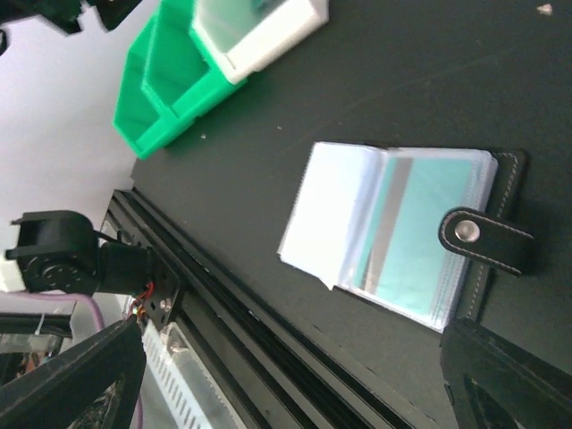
How much distance lies between the teal credit card at pixel (420, 237) and the black snap strap at pixel (487, 238), point to point in centimeters? No need to be exact. Tell me briefly. -> The distance is about 4 centimeters.
7 centimeters — is the black snap strap at pixel (487, 238) closer than that to the camera? -> no
Depth estimate for the spot at (172, 173), please. Use centimeters. No need to be exact. Tell me briefly. -> Maybe 50 centimeters.
What depth would a depth sensor at the camera report for the spot at (338, 46) in centimeters? No need to be exact. Tell me briefly. -> It's about 30 centimeters away.
Estimate the distance between the camera and the spot at (182, 149). Use centimeters. No need to be exact. Tell me briefly. -> The spot at (182, 149) sits about 50 centimeters away.
